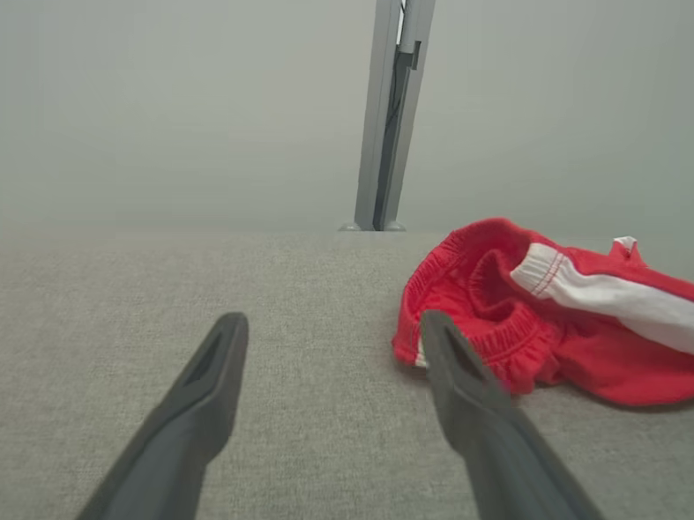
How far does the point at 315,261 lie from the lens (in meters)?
0.34

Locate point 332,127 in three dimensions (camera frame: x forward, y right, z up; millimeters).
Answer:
(620, -21, 184)

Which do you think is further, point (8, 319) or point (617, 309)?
point (8, 319)

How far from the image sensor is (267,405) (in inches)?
7.75

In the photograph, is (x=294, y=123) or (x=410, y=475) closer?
(x=410, y=475)

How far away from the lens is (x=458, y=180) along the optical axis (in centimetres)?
68.8

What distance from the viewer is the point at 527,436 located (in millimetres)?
67

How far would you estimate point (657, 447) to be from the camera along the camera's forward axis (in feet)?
0.63

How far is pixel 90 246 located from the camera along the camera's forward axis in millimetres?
338

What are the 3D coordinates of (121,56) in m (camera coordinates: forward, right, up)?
(0.547, -0.282, 0.253)

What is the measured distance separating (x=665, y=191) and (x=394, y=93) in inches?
19.22

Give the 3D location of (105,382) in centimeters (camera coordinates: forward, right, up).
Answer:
(20.3, -11.8, -6.0)

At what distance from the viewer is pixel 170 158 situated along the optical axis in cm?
61.5

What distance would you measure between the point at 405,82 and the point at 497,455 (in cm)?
61.3

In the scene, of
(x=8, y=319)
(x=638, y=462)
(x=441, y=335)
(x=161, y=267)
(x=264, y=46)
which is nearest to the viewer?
(x=441, y=335)

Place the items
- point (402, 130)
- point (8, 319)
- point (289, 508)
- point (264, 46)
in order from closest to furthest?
point (289, 508) < point (8, 319) < point (264, 46) < point (402, 130)

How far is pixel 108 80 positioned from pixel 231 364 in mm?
605

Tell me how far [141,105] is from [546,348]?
1.899ft

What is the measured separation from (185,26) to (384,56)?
0.818ft

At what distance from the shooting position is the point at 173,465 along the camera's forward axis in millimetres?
63

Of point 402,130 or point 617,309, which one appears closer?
point 617,309

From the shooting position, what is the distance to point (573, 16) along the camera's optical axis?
1.911 ft

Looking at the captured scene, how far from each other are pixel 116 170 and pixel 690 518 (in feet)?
2.27
